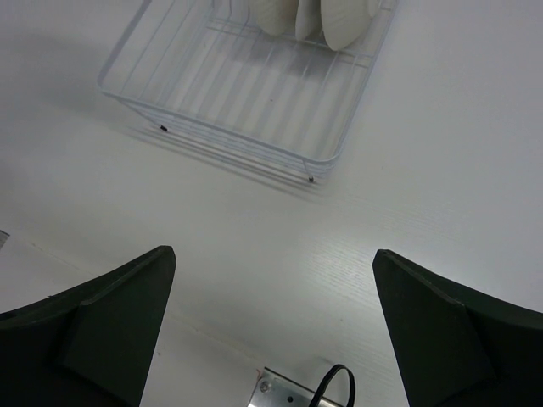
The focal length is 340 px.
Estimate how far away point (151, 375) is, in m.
0.392
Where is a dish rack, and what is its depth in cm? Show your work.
Position in the image: (193, 64)
Opposite edges: (129, 24), (361, 93)
Size in pixels = sqrt((361 - 129)^2 + (93 - 24)^2) = 242 px
Actual size ≈ 36.5 cm
Distance = focal length * actual size / size in pixels = 340 * 36.5 / 242 = 51.3 cm
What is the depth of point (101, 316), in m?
0.088
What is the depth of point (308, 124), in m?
0.465
